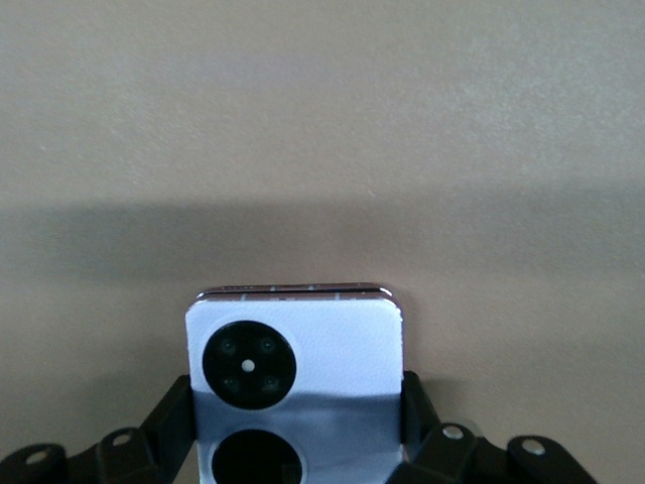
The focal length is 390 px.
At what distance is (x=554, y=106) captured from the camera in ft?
0.402

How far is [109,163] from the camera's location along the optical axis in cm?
13.8

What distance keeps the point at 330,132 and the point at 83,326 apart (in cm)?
11.8

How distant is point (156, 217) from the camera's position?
0.139m

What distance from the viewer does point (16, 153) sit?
0.458ft

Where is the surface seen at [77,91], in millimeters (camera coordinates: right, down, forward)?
(-86, -53, 134)

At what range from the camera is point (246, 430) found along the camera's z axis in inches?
5.14

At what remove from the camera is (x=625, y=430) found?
5.44 inches

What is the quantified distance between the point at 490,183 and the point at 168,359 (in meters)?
0.132

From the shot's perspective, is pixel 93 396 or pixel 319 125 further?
pixel 93 396

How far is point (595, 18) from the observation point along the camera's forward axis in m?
0.118

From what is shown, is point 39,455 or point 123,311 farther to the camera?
point 123,311

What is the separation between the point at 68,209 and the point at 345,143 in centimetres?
10.4

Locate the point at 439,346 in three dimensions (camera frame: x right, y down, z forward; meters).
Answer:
(0.041, 0.037, 0.139)

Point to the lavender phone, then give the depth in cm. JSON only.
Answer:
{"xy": [297, 348], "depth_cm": 12.7}

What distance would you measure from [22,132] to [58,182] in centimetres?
2.1

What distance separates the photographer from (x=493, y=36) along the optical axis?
121 millimetres

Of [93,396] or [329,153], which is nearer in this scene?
[329,153]
